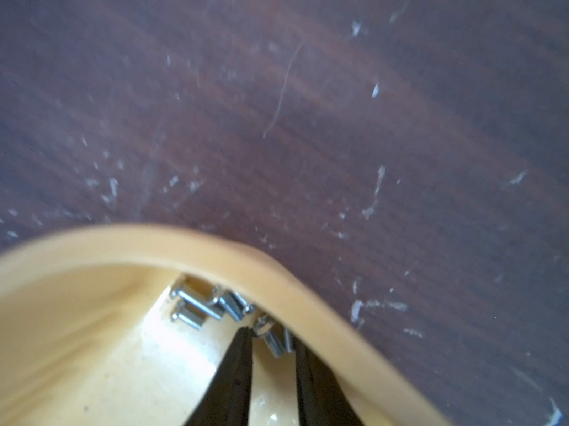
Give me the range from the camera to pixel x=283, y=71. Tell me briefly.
The camera sees pixel x=283, y=71 at a depth of 10.1 centimeters.
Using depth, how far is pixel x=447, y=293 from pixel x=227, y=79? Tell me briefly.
The estimated distance from pixel x=227, y=79 to pixel x=447, y=293 is 12.5 centimeters.
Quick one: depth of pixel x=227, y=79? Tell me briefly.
Relative to the camera, pixel x=227, y=79 sits at a depth of 10.0 centimeters.
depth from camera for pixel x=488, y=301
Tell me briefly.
From the lens, pixel x=488, y=301 is about 10.5 centimeters away.
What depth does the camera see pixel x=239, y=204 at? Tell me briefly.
Pixel x=239, y=204 sits 10.2 centimeters from the camera.
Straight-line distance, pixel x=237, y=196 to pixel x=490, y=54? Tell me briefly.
A string stretched from pixel x=237, y=196 to pixel x=490, y=54 would measure 11.8 centimeters.
